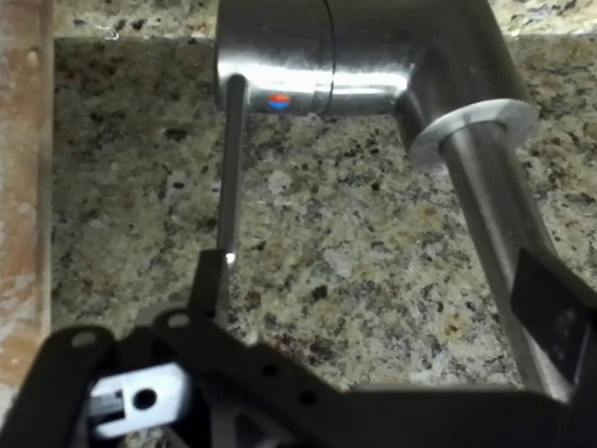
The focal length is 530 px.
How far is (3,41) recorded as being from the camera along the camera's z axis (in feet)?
0.483

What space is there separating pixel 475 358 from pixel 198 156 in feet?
0.478

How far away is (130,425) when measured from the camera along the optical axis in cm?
11.3

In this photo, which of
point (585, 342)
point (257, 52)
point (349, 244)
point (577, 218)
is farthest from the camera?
point (577, 218)

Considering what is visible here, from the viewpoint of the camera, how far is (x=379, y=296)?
0.225 metres

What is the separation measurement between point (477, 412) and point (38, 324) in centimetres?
10.3

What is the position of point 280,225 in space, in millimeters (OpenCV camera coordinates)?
(-8, 0, 232)

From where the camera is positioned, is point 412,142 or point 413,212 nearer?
point 412,142

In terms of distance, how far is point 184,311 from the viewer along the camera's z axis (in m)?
0.117

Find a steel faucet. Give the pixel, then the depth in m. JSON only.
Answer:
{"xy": [451, 48], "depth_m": 0.198}

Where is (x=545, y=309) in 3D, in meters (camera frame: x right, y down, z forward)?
(0.066, 0.023, 0.147)

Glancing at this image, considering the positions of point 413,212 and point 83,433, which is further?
point 413,212

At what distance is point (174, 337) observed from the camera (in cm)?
10.8

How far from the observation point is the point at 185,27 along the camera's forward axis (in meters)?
0.260

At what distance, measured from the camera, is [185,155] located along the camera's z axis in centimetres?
23.8

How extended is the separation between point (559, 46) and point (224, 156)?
0.227 m

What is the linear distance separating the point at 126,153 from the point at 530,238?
16.7 centimetres

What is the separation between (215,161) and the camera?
23.9cm
